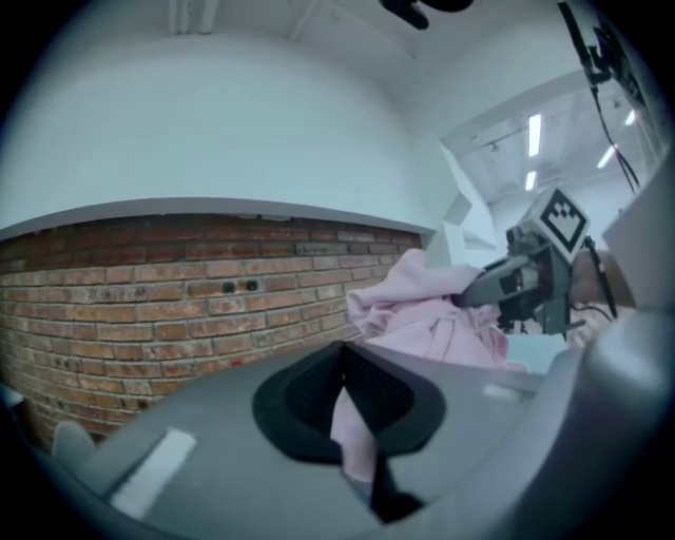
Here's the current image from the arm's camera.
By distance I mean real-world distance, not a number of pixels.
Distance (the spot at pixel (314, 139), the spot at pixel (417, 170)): 32.8 inches
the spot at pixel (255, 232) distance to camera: 19.5 inches
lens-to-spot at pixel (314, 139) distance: 20.4 inches
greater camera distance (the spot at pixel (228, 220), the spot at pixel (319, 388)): The spot at pixel (228, 220)
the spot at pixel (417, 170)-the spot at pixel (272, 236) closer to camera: The spot at pixel (272, 236)
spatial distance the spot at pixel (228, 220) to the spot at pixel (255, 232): 3.9 inches
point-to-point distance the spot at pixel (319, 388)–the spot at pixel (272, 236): 20.9 inches
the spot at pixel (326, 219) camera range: 23.6 inches
